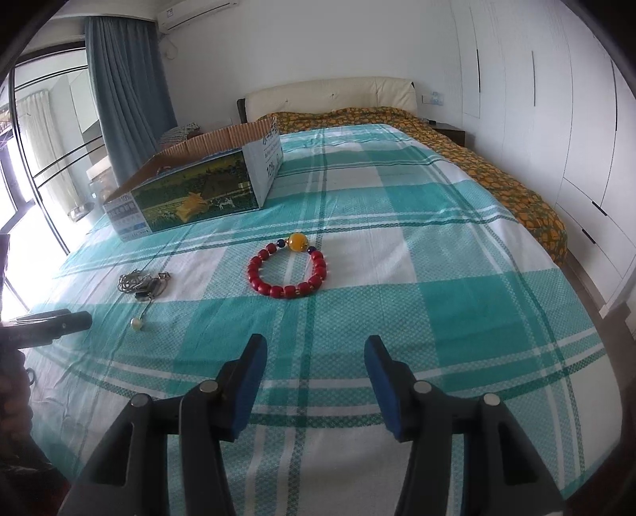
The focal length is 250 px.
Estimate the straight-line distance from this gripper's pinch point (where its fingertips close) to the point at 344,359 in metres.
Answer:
0.022

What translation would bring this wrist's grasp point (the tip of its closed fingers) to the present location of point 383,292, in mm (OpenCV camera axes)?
(48, -24, 39)

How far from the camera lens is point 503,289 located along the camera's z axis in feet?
0.474

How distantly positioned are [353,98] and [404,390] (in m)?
2.432

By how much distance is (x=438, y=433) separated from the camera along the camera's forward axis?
51mm

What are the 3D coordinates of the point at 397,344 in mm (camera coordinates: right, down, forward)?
(50, 42, 136)

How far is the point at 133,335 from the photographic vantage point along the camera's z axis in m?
0.172

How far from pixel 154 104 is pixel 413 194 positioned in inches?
109.06

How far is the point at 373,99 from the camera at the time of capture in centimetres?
180.9

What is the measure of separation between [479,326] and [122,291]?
13.40 inches

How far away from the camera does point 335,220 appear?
248 millimetres

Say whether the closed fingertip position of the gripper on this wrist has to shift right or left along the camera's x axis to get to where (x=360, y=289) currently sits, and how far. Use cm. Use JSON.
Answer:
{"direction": "right", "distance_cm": 3.3}

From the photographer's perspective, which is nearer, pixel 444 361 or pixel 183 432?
pixel 183 432

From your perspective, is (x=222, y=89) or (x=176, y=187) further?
(x=222, y=89)

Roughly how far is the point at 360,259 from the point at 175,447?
7.63 inches

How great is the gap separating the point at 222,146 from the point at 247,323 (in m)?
0.393

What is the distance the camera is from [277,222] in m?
0.262

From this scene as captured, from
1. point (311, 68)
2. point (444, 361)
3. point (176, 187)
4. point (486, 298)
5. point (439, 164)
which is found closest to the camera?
point (444, 361)

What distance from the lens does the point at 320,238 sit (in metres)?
0.227

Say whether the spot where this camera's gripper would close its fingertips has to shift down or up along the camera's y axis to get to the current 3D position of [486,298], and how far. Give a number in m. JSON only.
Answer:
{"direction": "up", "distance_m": 0.019}

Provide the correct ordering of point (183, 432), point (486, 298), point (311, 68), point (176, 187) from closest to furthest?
1. point (183, 432)
2. point (486, 298)
3. point (176, 187)
4. point (311, 68)

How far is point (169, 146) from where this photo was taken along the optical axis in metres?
1.825

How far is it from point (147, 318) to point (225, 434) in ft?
0.583

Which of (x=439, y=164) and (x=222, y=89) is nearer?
(x=439, y=164)

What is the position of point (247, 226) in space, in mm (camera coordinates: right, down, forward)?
(-75, -55, 270)

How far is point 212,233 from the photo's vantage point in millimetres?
270

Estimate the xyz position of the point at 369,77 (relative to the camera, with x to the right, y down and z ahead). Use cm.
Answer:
(53.3, -188.4, 171.8)
